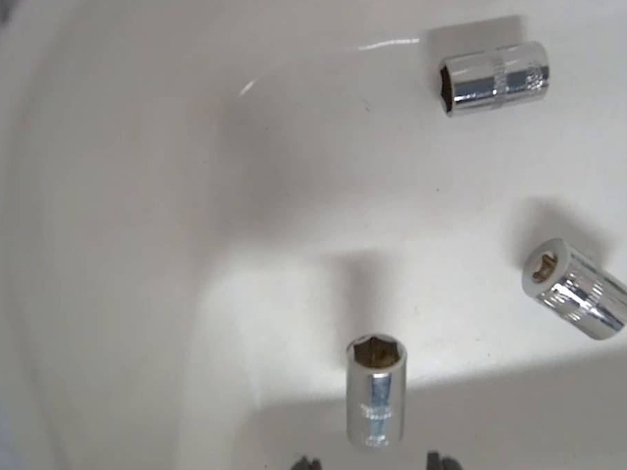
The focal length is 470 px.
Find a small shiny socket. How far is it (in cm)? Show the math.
Pixel: (564, 281)
Edges: (529, 256), (626, 322)
Size in the image = √((626 - 529)² + (322 - 256)²) = 117 px
Physical size ≈ 3.3 cm
Depth = focal length × physical size / size in the image = 470 × 3.3 / 117 = 13.3 cm
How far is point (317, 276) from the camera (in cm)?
12.7
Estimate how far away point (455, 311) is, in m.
0.135
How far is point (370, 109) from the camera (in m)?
0.117
